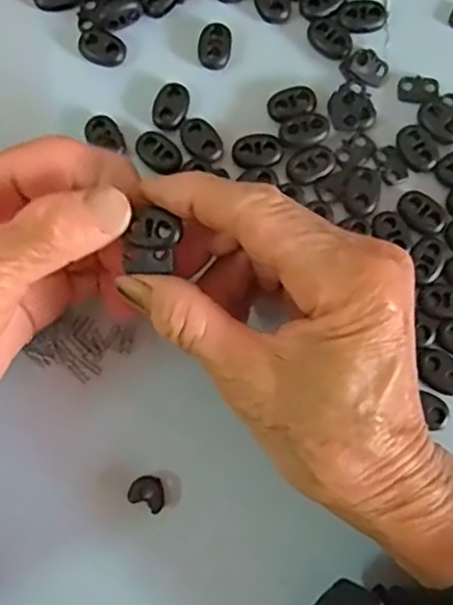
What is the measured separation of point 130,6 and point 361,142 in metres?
0.121

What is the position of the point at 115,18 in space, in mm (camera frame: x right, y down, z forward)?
(-50, -128, 311)

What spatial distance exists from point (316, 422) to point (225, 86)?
170 mm

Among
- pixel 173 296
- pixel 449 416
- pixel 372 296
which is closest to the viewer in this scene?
pixel 372 296

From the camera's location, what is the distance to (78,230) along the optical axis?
220mm

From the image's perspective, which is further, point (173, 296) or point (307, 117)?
point (307, 117)

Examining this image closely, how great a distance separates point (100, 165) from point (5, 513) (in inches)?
5.64

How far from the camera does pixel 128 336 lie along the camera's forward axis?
289mm

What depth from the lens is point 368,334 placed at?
0.688 ft

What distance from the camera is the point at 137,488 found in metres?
0.273

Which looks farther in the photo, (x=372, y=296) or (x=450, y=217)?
(x=450, y=217)

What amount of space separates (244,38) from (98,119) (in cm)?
7.7

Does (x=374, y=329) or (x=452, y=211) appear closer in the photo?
(x=374, y=329)

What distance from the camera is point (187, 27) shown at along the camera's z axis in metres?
0.316

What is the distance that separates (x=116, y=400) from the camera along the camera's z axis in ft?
0.944

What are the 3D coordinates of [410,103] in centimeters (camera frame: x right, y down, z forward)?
(8.2, -8.9, 30.9)

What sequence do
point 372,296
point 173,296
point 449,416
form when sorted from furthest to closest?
point 449,416 > point 173,296 > point 372,296

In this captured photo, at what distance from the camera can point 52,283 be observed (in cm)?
26.4

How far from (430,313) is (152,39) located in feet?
0.573

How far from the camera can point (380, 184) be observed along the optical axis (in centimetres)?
29.8

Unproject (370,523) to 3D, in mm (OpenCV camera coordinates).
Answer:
(47, 72, 222)

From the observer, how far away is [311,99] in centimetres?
30.7

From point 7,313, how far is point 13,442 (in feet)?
0.261
